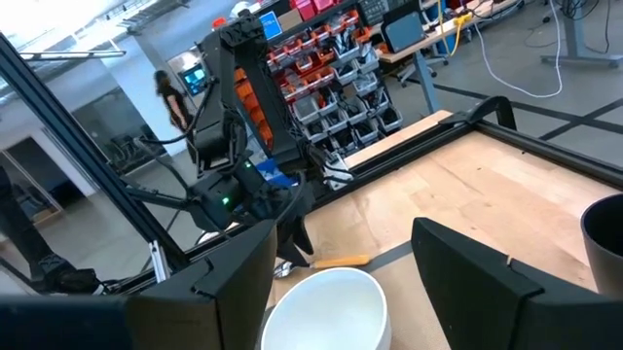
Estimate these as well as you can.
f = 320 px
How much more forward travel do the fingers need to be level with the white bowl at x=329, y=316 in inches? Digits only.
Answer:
9
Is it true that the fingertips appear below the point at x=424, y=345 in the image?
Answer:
no
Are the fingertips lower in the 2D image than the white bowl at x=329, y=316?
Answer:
no
